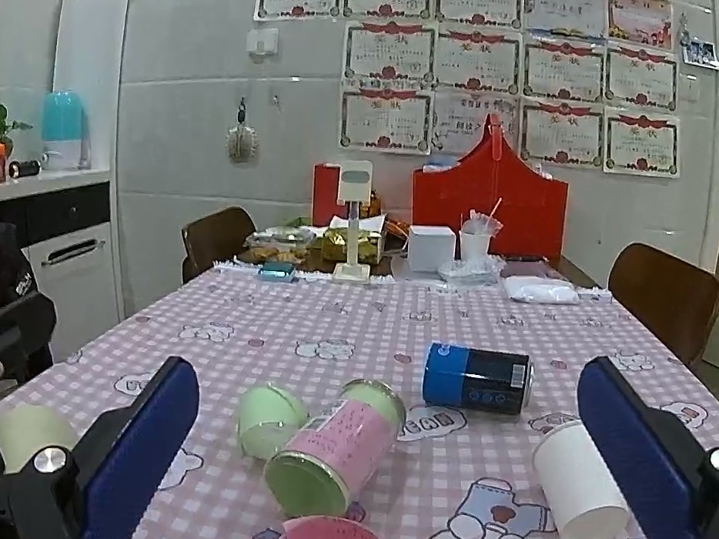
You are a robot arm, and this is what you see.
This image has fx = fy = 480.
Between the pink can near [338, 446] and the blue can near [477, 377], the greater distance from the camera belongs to the blue can.
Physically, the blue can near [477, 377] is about 11.2 centimeters in length.
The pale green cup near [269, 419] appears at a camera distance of 36.9 centimeters.
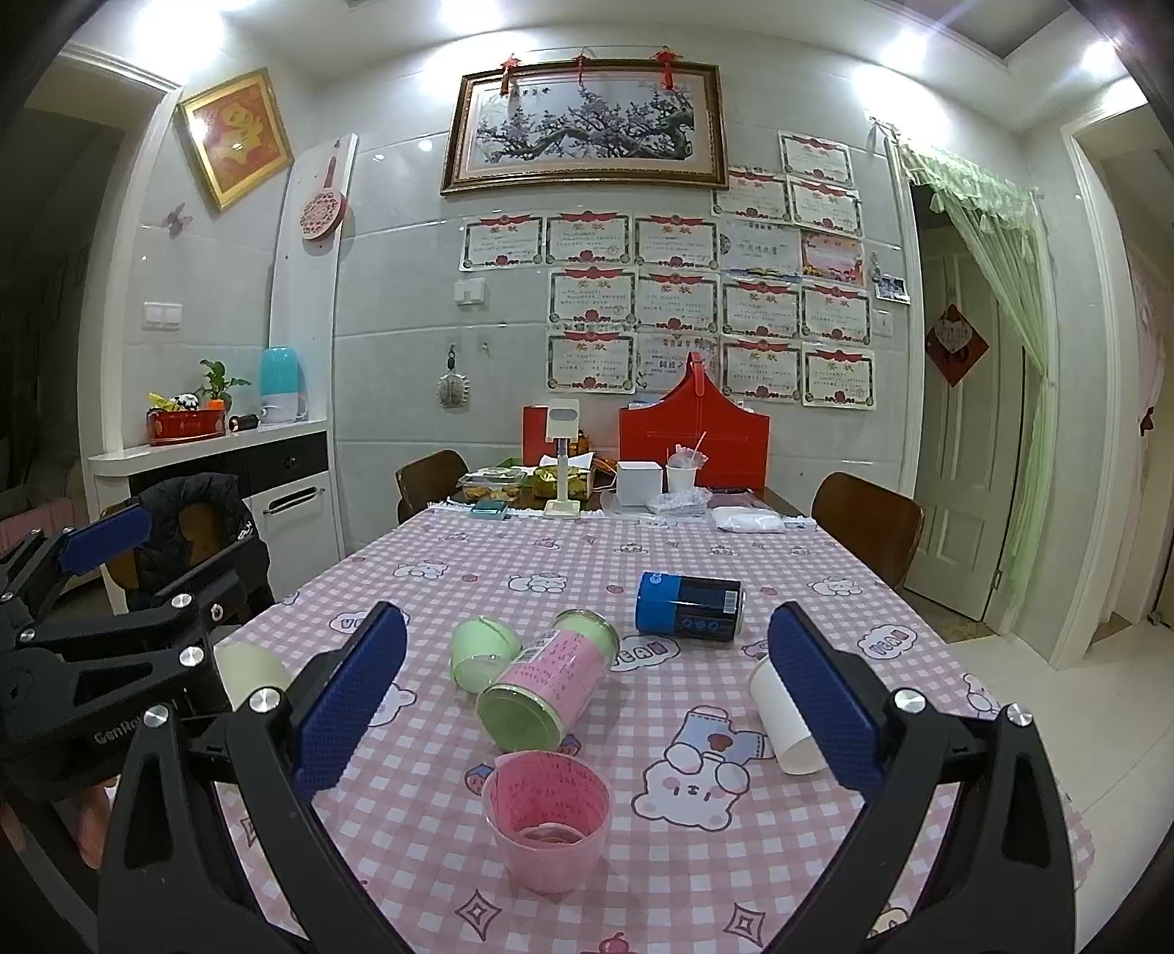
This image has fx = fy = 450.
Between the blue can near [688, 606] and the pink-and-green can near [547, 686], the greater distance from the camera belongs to the blue can.
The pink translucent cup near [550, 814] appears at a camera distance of 22.4 centimeters.
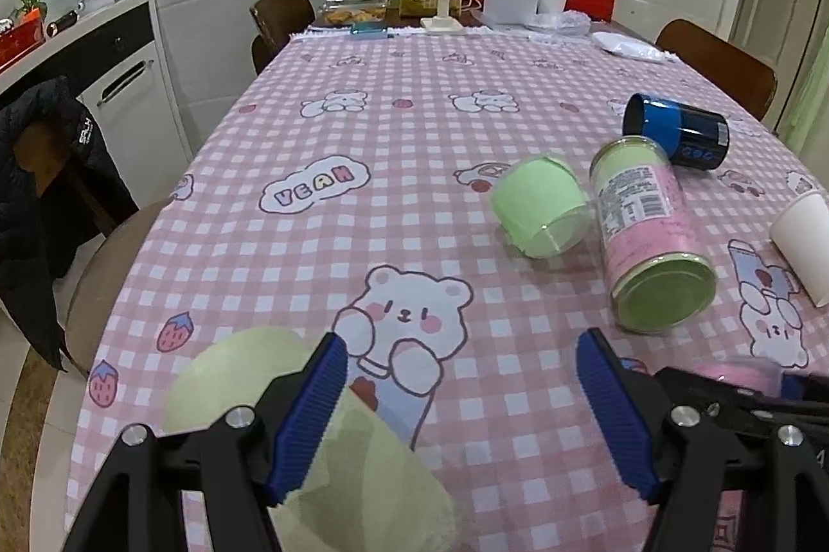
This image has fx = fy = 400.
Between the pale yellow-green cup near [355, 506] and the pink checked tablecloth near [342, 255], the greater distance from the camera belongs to the pink checked tablecloth.
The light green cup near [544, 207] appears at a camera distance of 23.8 centimeters.
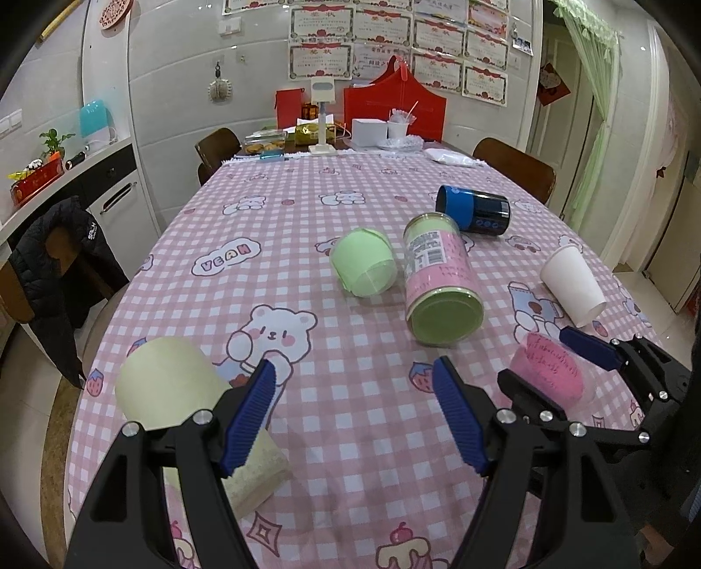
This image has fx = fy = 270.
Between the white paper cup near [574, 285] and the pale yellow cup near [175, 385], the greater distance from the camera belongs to the white paper cup.
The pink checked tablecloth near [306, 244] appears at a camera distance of 34.4 centimeters.
